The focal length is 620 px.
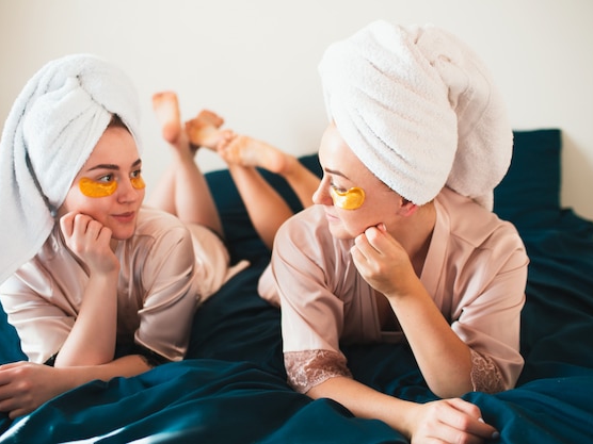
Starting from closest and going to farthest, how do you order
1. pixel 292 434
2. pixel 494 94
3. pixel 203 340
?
1. pixel 292 434
2. pixel 494 94
3. pixel 203 340

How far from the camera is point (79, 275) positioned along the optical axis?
1450 millimetres

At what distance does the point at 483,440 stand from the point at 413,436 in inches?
4.6

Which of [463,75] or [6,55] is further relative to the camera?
[6,55]

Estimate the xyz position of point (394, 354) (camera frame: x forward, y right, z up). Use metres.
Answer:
(1.40, 0.22, -0.29)

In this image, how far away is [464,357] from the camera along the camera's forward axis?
3.86 ft

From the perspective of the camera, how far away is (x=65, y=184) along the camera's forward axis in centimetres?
134

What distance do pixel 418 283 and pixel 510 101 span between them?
1365mm

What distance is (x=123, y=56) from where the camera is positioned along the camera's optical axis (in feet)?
8.33

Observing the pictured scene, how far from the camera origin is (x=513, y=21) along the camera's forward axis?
7.17 feet

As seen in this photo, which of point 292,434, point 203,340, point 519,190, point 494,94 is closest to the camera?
point 292,434

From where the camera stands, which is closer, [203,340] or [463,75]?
[463,75]

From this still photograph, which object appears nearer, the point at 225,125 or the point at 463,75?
the point at 463,75

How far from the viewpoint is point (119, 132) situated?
1.39 m

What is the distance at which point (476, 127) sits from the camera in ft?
4.09

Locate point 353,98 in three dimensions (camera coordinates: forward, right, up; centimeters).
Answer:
(112, 10, 22)

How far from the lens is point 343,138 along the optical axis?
3.81 ft

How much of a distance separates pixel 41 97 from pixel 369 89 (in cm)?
71

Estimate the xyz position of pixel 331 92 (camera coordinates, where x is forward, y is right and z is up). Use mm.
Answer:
(1196, 66, 249)

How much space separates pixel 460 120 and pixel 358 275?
0.39 m

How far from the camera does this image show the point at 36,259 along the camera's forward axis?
4.69ft

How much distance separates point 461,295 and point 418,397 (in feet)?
0.77

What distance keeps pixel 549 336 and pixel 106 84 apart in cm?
115
